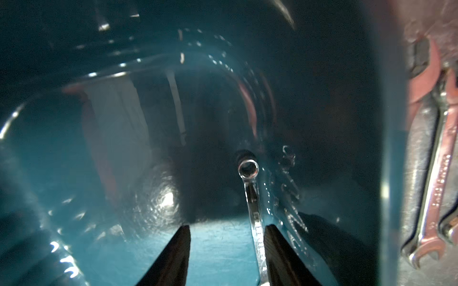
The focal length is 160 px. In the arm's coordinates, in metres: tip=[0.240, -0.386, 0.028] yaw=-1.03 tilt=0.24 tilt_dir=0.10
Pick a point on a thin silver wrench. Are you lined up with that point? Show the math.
Thin silver wrench: pixel (248, 169)
Where the gripper would land: (225, 215)
Error right in the image ≈ 0.015 m
Error up in the image ≈ 0.032 m
Image right, in the arm's axes = (cos(yaw), sin(yaw)) = (cos(-1.03), sin(-1.03)) = (0.515, -0.857)
Image up, in the arm's axes = (-sin(yaw), cos(yaw)) = (0.857, 0.515)
Move = error right × image right + error up × image up = 0.015 × (0.515, -0.857) + 0.032 × (0.857, 0.515) = (0.035, 0.004) m
New position = tip + move = (0.240, -0.386) + (0.035, 0.004) = (0.275, -0.382) m
Length of the move = √(0.035² + 0.004²) = 0.035 m
Lined up (within 0.02 m)? 0.035 ≥ 0.02, so no
